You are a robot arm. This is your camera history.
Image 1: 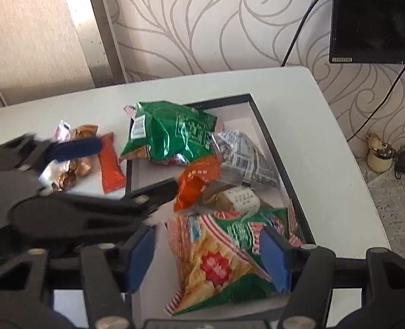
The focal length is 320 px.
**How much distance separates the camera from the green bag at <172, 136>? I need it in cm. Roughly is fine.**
36 centimetres, roughly.

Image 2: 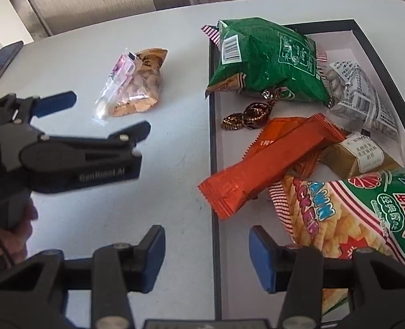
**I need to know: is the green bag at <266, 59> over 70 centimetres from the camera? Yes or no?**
No.

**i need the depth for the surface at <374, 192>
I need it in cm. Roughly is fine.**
The surface at <374, 192> sits about 16 centimetres away.

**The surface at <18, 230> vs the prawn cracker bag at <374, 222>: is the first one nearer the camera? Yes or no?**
No.

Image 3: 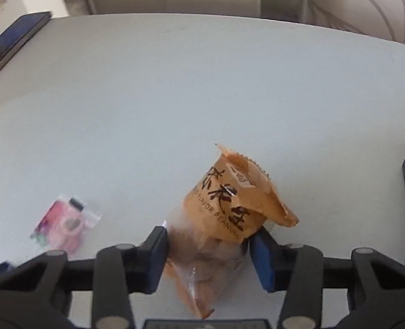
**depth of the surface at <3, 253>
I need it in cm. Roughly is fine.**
19 centimetres from the camera.

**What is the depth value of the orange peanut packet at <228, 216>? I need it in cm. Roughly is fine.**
Somewhere near 12 centimetres.

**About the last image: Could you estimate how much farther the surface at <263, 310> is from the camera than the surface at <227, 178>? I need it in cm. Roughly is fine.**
3 centimetres behind.

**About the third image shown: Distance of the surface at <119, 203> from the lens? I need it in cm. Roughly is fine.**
21 centimetres or so.

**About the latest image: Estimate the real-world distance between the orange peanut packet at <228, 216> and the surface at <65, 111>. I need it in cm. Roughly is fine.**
I get 21 centimetres.

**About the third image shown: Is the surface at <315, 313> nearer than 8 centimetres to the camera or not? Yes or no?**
Yes.

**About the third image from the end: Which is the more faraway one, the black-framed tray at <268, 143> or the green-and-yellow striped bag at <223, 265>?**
The black-framed tray lies farther out.

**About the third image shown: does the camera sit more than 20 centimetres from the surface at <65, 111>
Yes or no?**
Yes.

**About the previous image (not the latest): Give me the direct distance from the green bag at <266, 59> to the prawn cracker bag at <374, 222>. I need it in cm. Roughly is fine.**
Estimated: 18 centimetres.

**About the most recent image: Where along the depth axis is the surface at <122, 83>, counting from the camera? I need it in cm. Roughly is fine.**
The depth is 28 centimetres.

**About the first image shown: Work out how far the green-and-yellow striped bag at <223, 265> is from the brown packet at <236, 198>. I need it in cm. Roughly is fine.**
That's roughly 10 centimetres.

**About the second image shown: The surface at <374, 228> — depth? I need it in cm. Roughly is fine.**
Close to 15 centimetres.

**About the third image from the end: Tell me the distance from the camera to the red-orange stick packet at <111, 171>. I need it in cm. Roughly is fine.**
Looks like 41 centimetres.

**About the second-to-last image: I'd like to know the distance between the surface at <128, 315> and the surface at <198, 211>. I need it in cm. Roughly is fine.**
Best guess: 21 centimetres.

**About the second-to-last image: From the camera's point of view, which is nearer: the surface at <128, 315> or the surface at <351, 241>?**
The surface at <128, 315>, I think.

